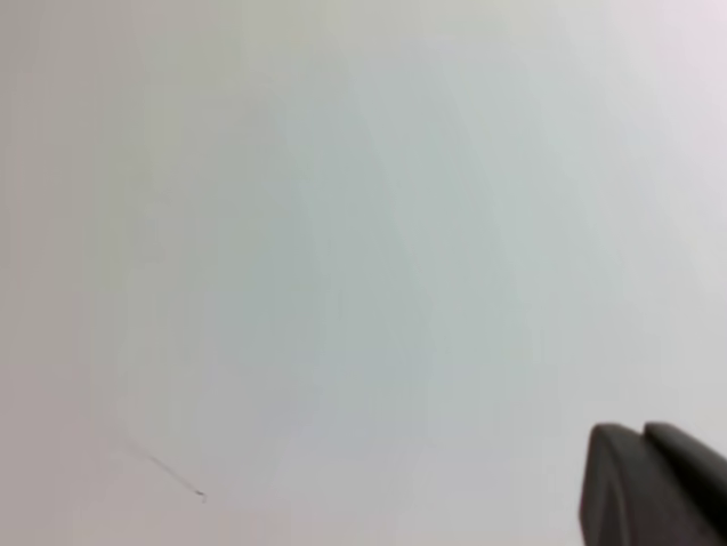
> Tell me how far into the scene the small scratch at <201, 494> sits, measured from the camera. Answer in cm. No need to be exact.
56 cm
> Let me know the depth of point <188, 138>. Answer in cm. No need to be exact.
53 cm
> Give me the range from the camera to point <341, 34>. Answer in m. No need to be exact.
0.54 m
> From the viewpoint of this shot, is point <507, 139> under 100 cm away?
yes
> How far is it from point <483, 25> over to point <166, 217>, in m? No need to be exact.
0.28 m
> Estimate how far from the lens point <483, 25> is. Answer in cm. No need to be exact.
54 cm
